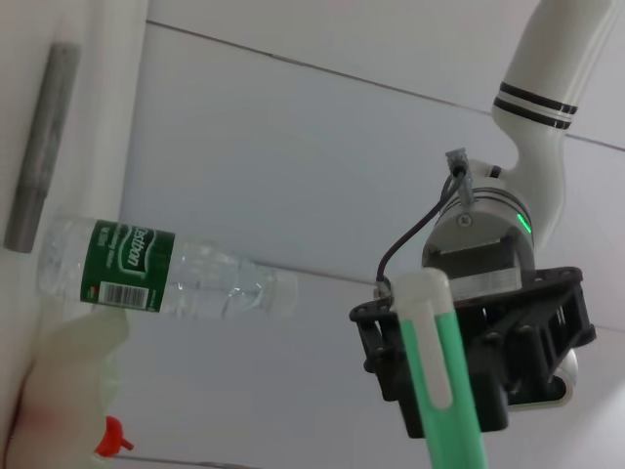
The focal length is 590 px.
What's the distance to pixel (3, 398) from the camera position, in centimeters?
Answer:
37.0 cm.
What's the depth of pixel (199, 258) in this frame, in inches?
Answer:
Pixel (199, 258) sits about 16.4 in away.
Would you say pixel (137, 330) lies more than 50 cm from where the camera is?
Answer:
yes
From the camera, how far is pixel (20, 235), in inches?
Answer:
Estimated at 11.6 in.
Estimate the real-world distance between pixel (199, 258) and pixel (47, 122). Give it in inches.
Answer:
My estimate is 5.7 in.
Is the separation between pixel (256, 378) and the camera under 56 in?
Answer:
yes
